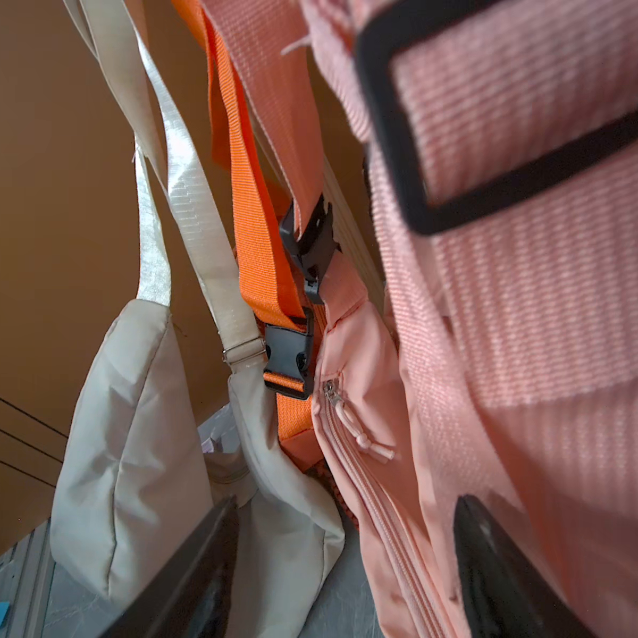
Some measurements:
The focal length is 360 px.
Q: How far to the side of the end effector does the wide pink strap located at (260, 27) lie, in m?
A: 0.031 m to the left
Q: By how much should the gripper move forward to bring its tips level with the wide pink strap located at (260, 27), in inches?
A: around 3.5 in
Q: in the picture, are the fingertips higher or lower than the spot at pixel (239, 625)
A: higher
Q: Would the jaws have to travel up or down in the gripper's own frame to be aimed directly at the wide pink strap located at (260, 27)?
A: up
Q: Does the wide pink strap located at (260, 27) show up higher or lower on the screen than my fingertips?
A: higher
